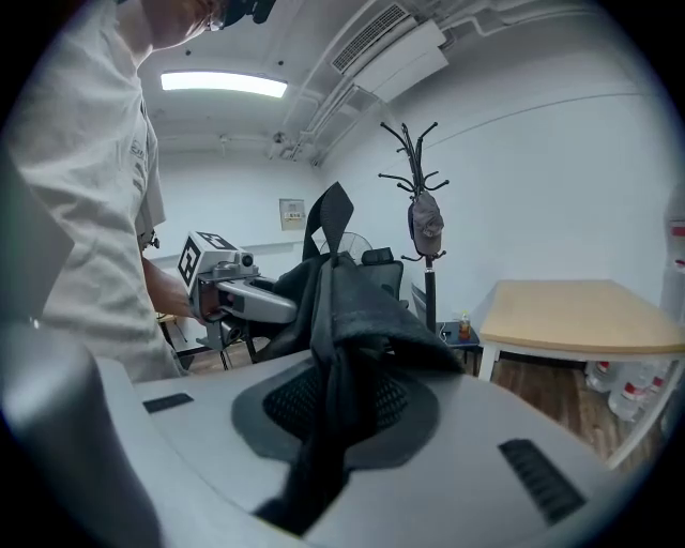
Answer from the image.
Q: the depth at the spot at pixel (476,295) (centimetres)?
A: Estimated at 126.5 centimetres.
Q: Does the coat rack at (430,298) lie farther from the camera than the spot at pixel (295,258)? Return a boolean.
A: false
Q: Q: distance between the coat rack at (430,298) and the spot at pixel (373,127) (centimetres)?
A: Looks like 237.3 centimetres.
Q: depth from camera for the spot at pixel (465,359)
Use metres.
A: Roughly 1.196 metres from the viewpoint.
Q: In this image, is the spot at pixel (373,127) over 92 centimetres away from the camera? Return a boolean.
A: true
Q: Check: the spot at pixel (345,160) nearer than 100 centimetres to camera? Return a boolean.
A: false
